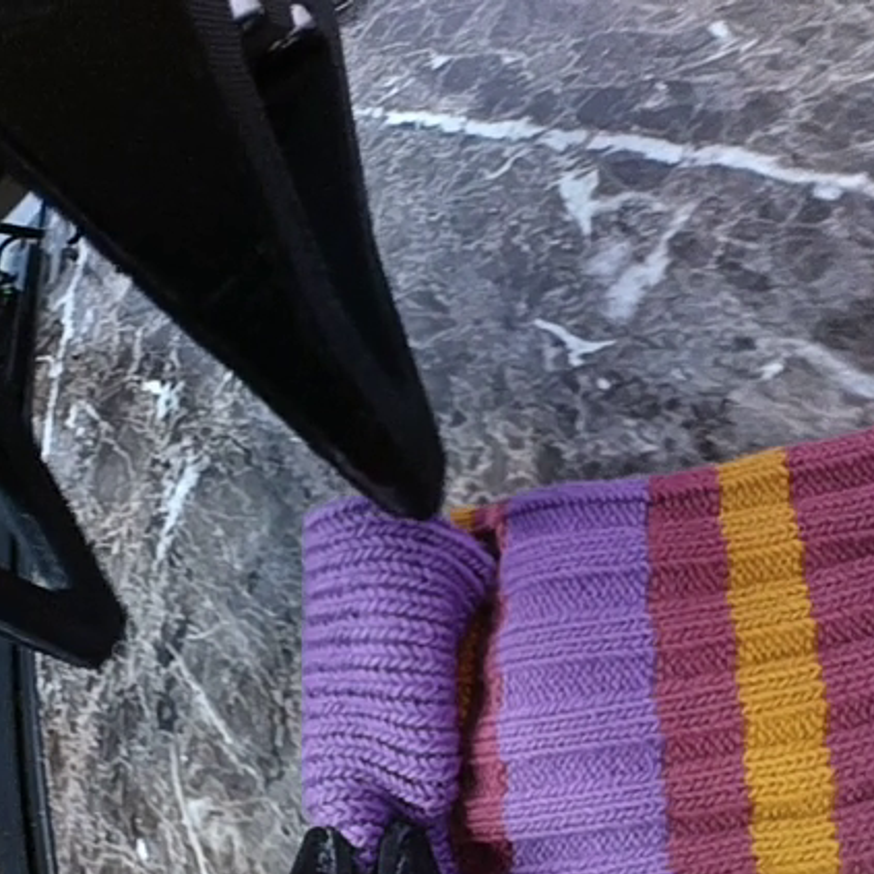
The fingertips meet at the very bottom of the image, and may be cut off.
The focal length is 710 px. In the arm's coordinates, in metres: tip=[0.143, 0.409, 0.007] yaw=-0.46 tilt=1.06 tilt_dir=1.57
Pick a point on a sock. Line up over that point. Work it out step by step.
Sock: pixel (730, 753)
Spot straight below the gripper: (407, 853)
Gap right in the image ≈ 0.051 m
Gap up in the image ≈ 0.011 m
Image right, in the arm's axes = (cos(yaw), sin(yaw)) = (cos(-0.46), sin(-0.46)) = (0.896, -0.444)
Image up, in the arm's axes = (-sin(yaw), cos(yaw)) = (0.444, 0.896)
Move = gap right · image right + gap up · image up = 0.051 · (0.896, -0.444) + 0.011 · (0.444, 0.896) = (0.051, -0.013) m
New position = tip + move = (0.143, 0.409) + (0.051, -0.013) = (0.194, 0.396) m
Distance to move = √(0.051² + (-0.013)²) = 0.053 m
Lined up already (within 0.02 m)? 0.053 ≥ 0.02, so no
